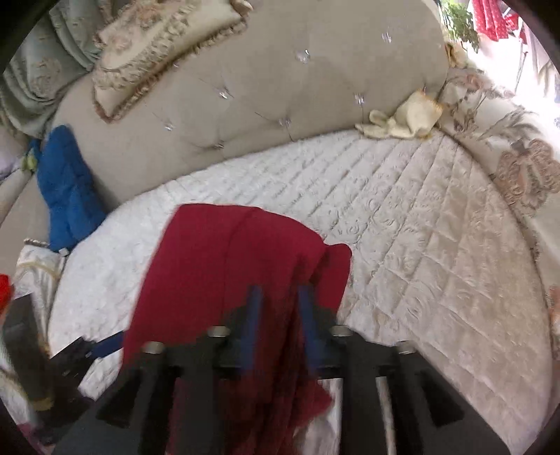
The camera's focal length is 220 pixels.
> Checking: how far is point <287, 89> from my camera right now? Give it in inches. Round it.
12in
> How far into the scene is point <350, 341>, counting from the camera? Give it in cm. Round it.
7cm
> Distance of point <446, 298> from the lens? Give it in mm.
133mm
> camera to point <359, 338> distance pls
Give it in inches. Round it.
3in
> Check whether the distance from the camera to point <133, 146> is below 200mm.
No
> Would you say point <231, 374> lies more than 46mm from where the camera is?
Yes
